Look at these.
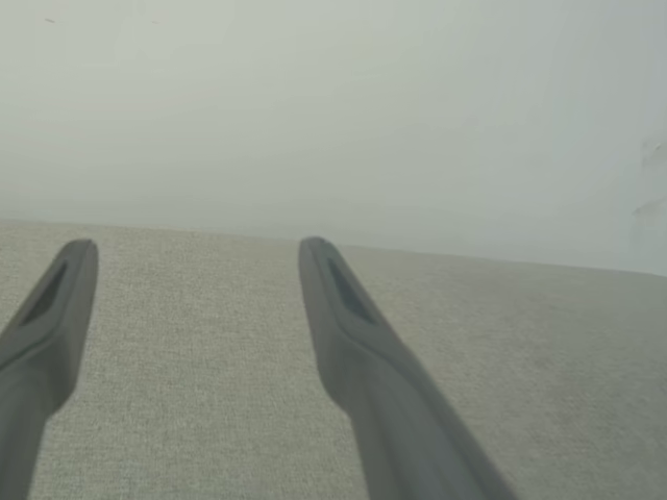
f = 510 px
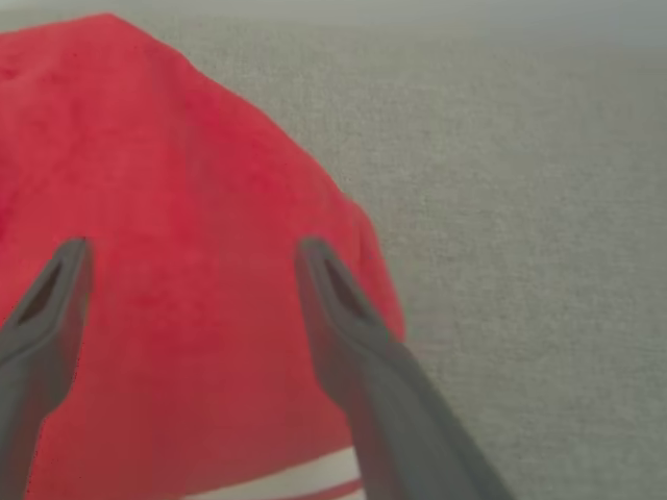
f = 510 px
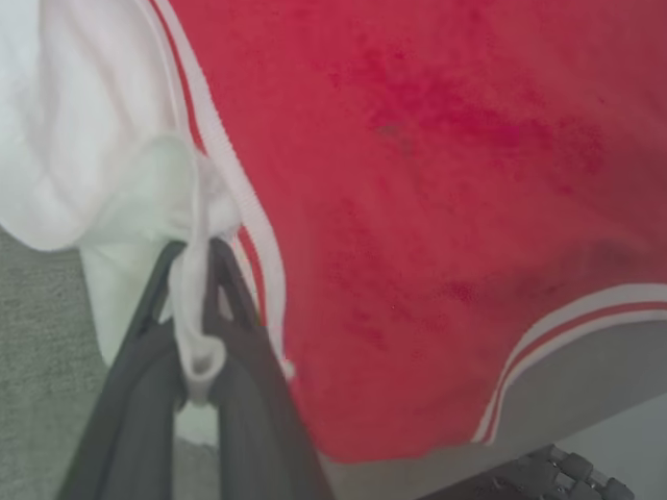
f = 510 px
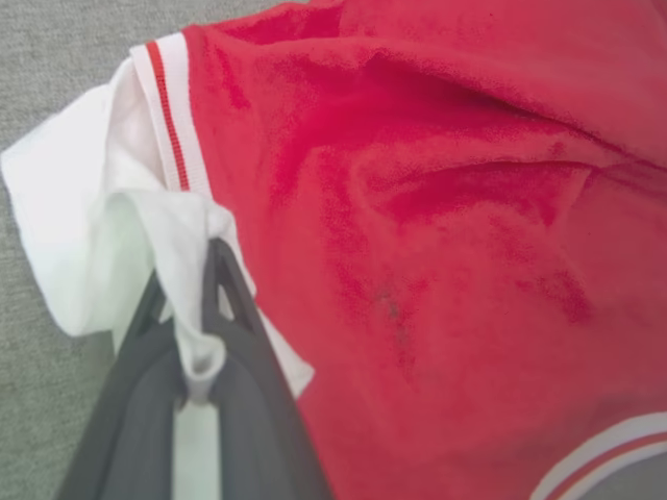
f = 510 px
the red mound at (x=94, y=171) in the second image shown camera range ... 15.4 cm
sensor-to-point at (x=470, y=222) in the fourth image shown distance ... 19.4 cm
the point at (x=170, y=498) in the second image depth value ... 12.6 cm
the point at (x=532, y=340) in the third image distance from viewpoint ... 20.1 cm
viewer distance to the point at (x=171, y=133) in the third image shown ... 11.8 cm
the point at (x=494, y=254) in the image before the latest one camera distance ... 17.7 cm
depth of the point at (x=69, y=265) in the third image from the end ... 8.8 cm
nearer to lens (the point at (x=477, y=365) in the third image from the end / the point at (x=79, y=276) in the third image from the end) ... The point at (x=79, y=276) in the third image from the end
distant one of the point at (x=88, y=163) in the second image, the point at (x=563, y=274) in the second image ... The point at (x=563, y=274) in the second image
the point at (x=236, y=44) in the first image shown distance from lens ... 57.7 cm
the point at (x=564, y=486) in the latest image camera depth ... 19.6 cm
